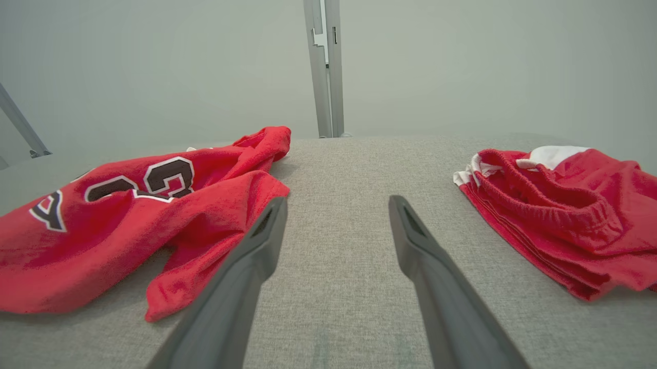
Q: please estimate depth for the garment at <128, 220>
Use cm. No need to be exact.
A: 19 cm
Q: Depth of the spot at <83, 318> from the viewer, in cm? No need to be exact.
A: 18 cm
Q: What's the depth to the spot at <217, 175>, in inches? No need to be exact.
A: 11 in
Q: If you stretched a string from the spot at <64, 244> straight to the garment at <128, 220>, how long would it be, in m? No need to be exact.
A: 0.06 m
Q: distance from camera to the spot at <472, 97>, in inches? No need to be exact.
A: 25 in
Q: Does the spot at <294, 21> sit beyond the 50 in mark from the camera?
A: no
